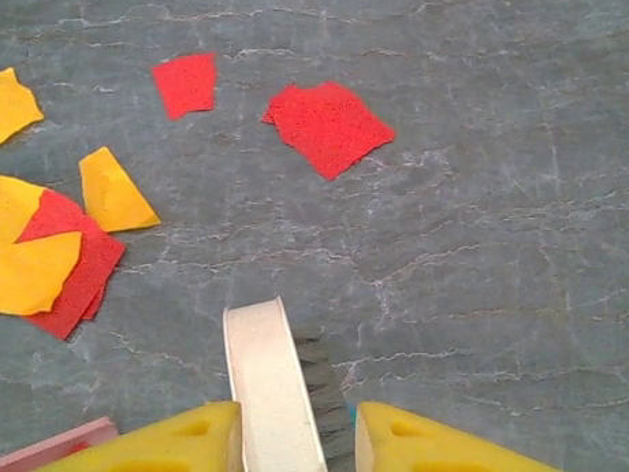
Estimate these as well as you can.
Query: Please tell me the depth of the table at (x=514, y=177) as seen from the camera.
Result: 11.9in
Query: If you measured from the camera, would the cream brush handle at (x=268, y=409) or the spot at pixel (x=498, y=452) be closer?
Result: the spot at pixel (x=498, y=452)
Query: What depth does the camera see the spot at pixel (x=461, y=274) at?
Result: 10.9in
Query: Distance of the spot at pixel (x=373, y=104) from the lens?
Result: 12.9in
Query: How much further from the lens than the spot at pixel (x=423, y=422) is the spot at pixel (x=533, y=251)?
Result: 7.8in
Query: Quick one: depth of the spot at pixel (x=268, y=148)?
Result: 12.4in
